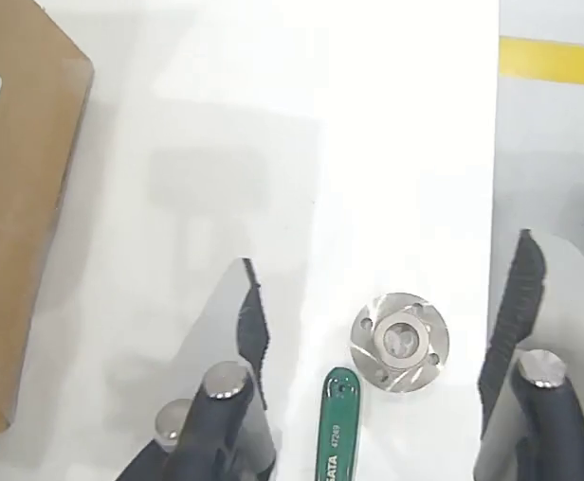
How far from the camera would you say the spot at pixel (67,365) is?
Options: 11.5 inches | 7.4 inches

11.5 inches

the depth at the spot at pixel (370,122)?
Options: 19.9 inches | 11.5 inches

11.5 inches

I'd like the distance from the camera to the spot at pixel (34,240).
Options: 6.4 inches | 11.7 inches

11.7 inches

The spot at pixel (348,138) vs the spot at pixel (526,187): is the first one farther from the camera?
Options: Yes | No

No

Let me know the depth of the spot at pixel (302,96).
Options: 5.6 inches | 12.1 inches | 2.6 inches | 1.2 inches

12.1 inches

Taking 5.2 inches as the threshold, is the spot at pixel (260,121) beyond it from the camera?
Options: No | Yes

Yes

